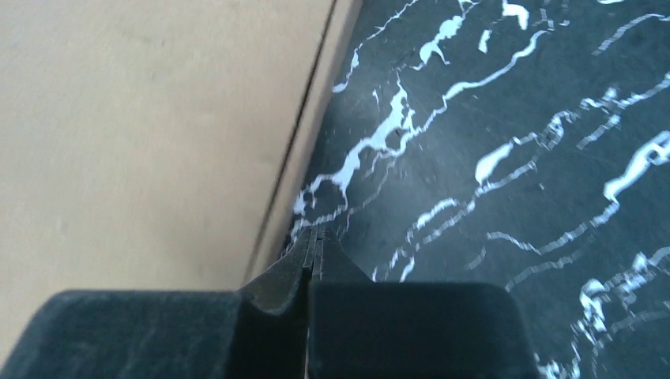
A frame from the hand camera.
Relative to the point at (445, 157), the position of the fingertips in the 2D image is lower.
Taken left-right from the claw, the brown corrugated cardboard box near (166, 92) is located 8.3 cm left.
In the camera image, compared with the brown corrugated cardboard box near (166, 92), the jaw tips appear lower.
